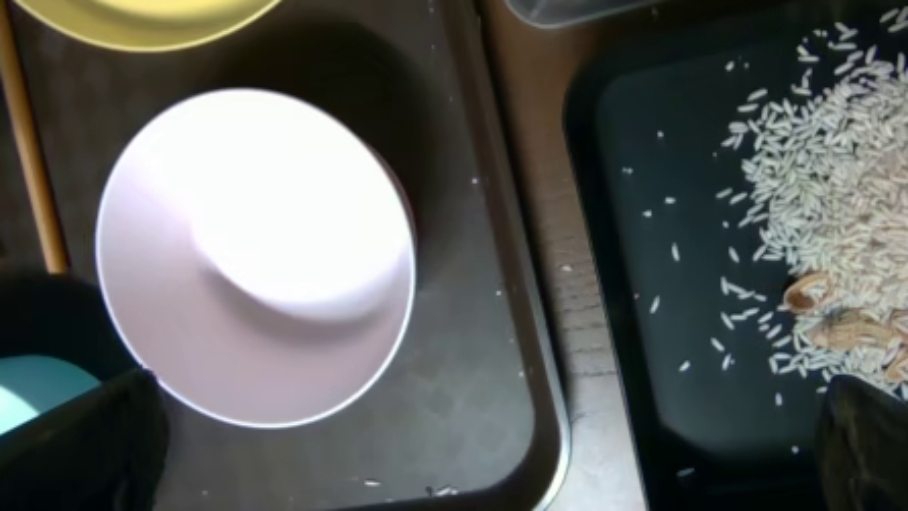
Operator: How far does the TCP still need to travel forward to reach the level of the black tray at (735, 497)?
Robot: 112mm
Operator: What vertical jog, in the gripper frame, puts the fingertips in line with the black tray at (735, 497)?
Robot: 144mm down
Operator: I need to center on the black tray at (735, 497). Shift left or right?
Robot: Right
